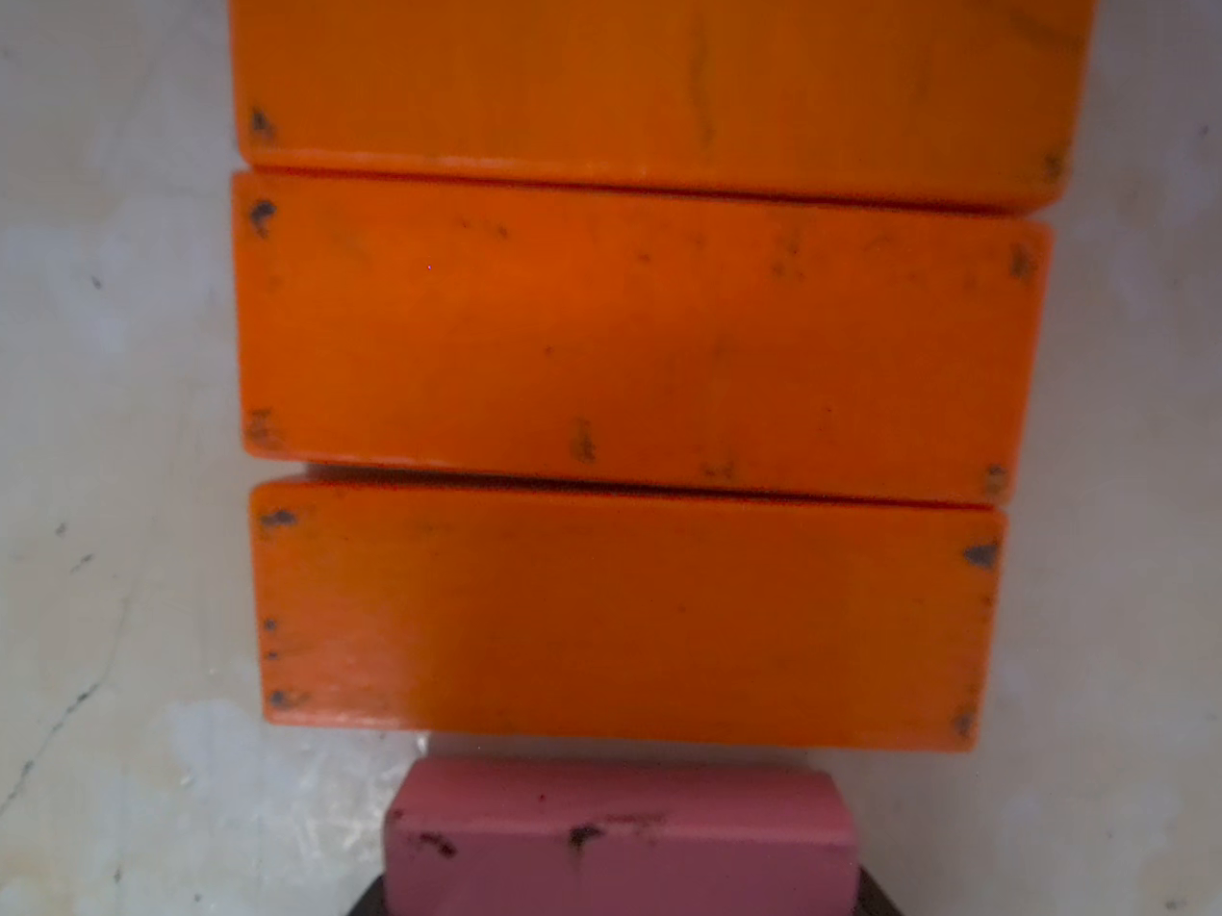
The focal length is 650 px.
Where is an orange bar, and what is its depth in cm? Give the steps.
Position in the image: (461, 610)
Edge pixels: (256, 600), (988, 632)
Span in the image = sqrt((988 - 256)**2 + (632 - 600)**2) = 733 px
Actual span ~ 8.9 cm
Depth = focal length * actual span / span in the image = 650 * 8.9 / 733 = 7.9 cm
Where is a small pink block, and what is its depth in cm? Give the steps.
Position in the image: (589, 890)
Edge pixels: (386, 881), (854, 900)
Span in the image = sqrt((854 - 386)**2 + (900 - 881)**2) = 468 px
Actual span ~ 6.0 cm
Depth = focal length * actual span / span in the image = 650 * 6.0 / 468 = 8.3 cm
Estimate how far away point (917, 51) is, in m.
0.068
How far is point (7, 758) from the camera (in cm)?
9.9
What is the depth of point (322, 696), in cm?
8.1
